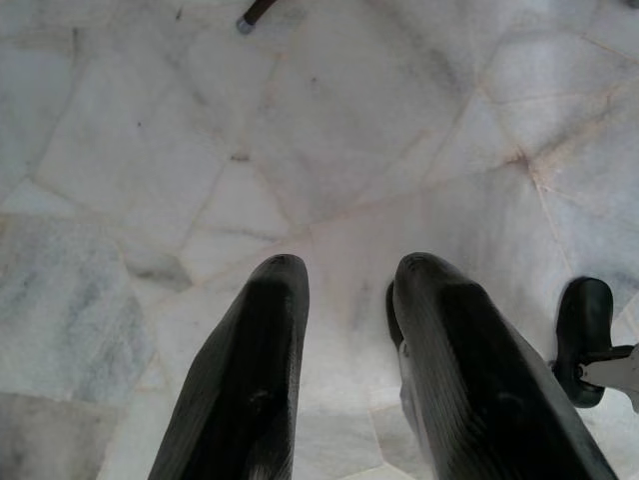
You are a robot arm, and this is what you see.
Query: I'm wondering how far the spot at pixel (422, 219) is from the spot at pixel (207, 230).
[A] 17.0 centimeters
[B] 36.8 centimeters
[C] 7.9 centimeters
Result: [B] 36.8 centimeters
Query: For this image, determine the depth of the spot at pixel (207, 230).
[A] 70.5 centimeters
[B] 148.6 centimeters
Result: [A] 70.5 centimeters
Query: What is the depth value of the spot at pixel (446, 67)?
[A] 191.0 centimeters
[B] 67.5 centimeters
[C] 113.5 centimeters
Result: [B] 67.5 centimeters
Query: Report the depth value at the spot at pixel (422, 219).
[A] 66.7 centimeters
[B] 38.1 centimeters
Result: [A] 66.7 centimeters
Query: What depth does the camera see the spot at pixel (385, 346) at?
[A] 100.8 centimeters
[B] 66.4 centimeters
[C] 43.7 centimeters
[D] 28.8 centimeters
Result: [B] 66.4 centimeters
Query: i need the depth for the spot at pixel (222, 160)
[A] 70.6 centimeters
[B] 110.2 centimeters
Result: [A] 70.6 centimeters
